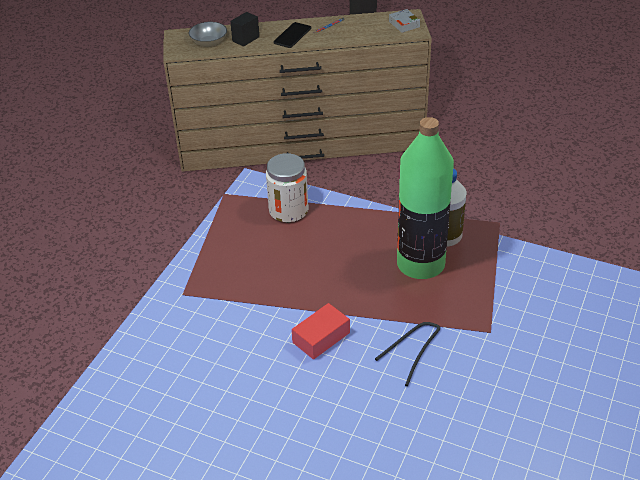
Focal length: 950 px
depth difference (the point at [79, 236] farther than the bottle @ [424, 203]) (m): 1.48
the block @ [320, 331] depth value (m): 1.57
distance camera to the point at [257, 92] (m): 3.09
